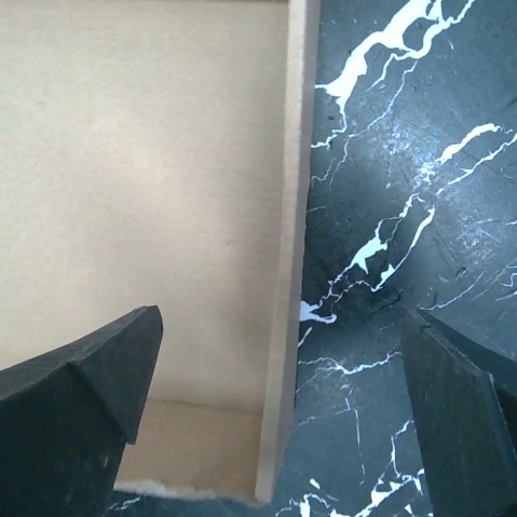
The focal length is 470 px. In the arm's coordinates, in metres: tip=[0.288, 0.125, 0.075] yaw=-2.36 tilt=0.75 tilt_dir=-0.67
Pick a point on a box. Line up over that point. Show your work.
Box: pixel (77, 141)
Spot straight below the gripper: (277, 318)
Error right in the image ≈ -0.096 m
Error up in the image ≈ 0.063 m
Image right, in the arm's axes = (cos(yaw), sin(yaw)) = (cos(-2.36), sin(-2.36)) = (-0.710, -0.704)
Image up, in the arm's axes = (-sin(yaw), cos(yaw)) = (0.704, -0.710)
Move = error right × image right + error up × image up = -0.096 × (-0.710, -0.704) + 0.063 × (0.704, -0.710) = (0.113, 0.023) m
Goal = tip + move = (0.288, 0.125) + (0.113, 0.023) = (0.401, 0.148) m
Length of the move = √(0.113² + 0.023²) = 0.115 m
Lined up before moving (within 0.02 m)? 0.115 ≥ 0.02, so no
